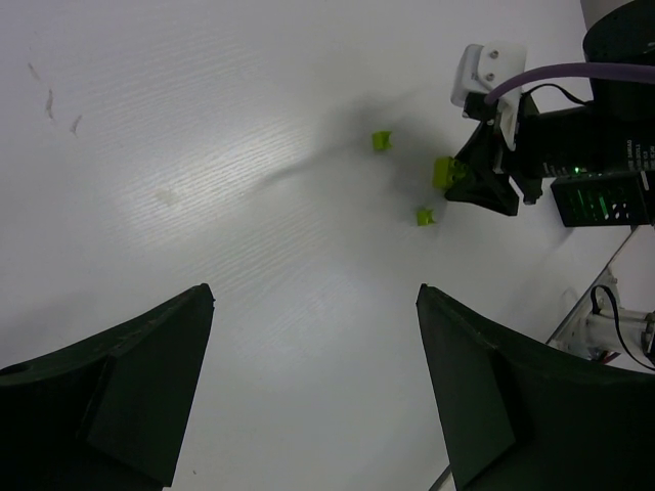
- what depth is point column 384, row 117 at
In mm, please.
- Estimated at 402mm.
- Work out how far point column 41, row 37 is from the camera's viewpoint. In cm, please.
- 24.7cm or so.
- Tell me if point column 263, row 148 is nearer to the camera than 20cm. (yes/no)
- no
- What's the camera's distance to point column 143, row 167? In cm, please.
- Depth: 28.0cm.
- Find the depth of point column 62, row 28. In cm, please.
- Roughly 25.3cm from the viewpoint.
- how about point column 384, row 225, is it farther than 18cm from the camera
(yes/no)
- yes
